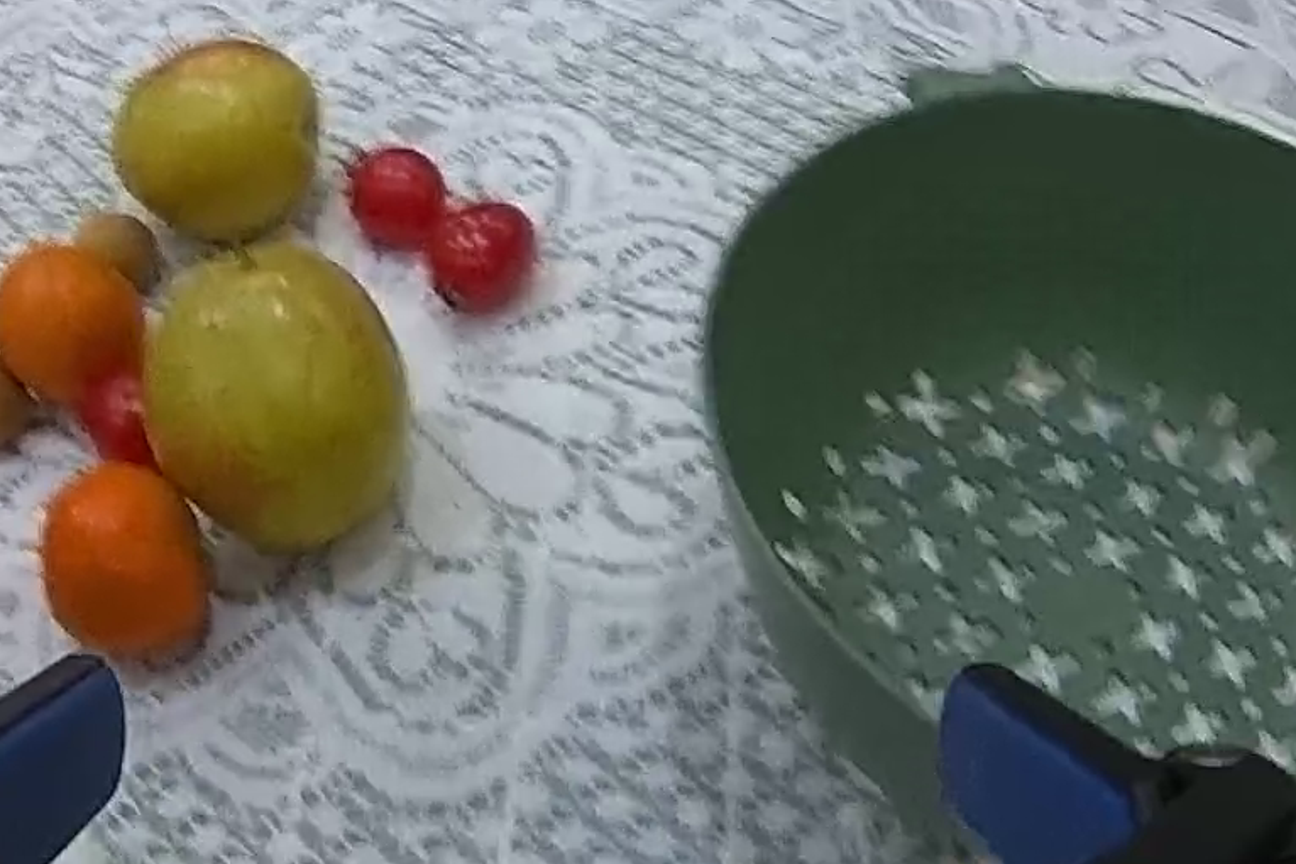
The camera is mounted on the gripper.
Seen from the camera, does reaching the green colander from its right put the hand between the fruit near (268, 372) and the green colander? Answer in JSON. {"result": "no"}
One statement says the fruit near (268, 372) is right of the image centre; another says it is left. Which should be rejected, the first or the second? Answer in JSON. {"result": "the first"}
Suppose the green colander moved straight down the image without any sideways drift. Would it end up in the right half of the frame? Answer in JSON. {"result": "yes"}
